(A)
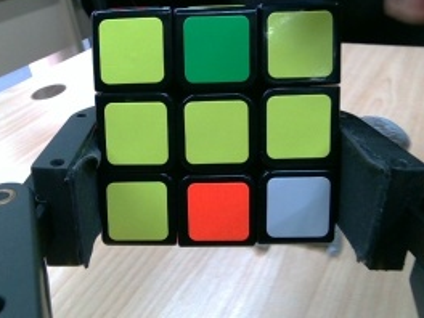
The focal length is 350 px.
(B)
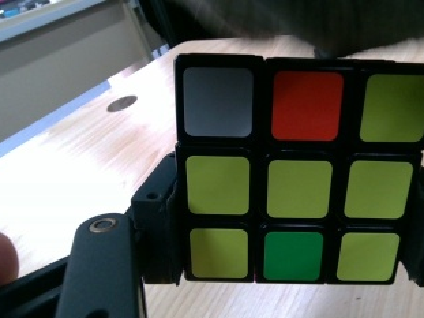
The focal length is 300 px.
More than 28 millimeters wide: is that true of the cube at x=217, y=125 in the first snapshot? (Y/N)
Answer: Y
